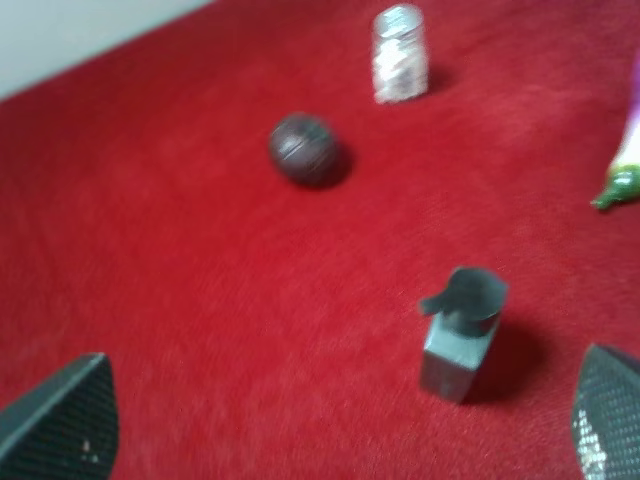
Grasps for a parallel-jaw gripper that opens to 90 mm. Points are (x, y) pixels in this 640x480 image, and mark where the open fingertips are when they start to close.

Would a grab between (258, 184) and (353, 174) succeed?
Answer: No

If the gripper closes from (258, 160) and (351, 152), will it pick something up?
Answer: Yes

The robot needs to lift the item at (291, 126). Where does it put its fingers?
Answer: [[260, 165], [349, 146]]

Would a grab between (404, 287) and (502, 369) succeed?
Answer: Yes

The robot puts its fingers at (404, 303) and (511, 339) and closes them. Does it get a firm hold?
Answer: Yes

